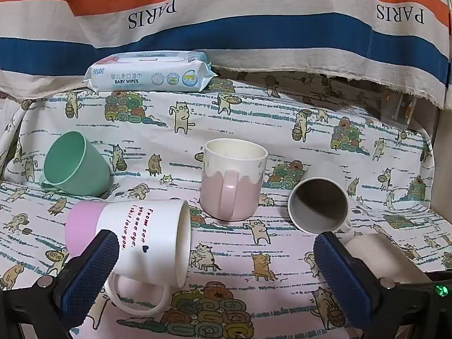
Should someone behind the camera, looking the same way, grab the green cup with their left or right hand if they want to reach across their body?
Right

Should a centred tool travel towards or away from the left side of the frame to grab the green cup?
Towards

